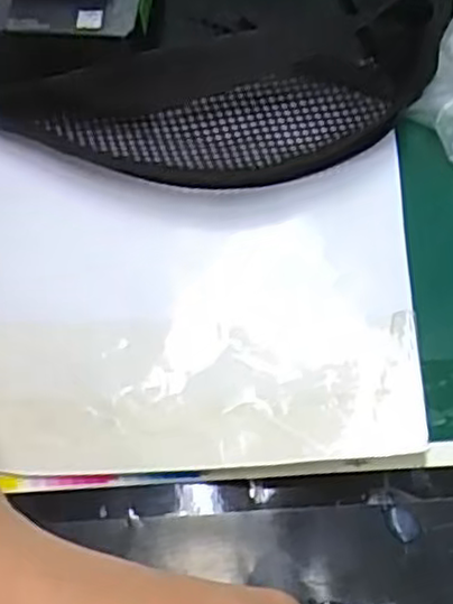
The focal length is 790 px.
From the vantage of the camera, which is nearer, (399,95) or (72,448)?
(72,448)

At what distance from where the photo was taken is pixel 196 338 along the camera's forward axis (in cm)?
29.2

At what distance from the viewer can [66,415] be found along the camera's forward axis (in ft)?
0.92

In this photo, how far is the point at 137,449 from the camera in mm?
267

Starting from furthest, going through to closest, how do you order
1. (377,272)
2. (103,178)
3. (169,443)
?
(103,178)
(377,272)
(169,443)

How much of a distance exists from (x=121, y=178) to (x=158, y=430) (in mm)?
114

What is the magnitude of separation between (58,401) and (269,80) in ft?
0.52

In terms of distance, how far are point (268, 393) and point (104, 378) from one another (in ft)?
0.20

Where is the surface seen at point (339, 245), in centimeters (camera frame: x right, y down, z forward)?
(4.4, -2.1, 30.8)

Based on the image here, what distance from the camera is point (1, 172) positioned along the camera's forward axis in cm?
34.2

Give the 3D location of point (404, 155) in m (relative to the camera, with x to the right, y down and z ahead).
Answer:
(0.074, -0.060, 0.332)

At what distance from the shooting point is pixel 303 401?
27.1 cm

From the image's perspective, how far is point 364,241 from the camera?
30.5 cm

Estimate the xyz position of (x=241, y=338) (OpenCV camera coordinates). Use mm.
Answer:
(6, 14, 290)

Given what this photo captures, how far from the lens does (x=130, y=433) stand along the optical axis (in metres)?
0.27

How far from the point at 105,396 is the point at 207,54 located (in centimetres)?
15.2

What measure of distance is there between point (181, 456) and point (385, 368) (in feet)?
0.25

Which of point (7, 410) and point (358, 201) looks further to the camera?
point (358, 201)

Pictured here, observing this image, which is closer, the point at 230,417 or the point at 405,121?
the point at 230,417

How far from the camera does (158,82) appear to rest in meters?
0.35

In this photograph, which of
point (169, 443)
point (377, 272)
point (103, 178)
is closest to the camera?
point (169, 443)

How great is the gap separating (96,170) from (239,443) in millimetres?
133

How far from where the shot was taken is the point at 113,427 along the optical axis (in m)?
0.27
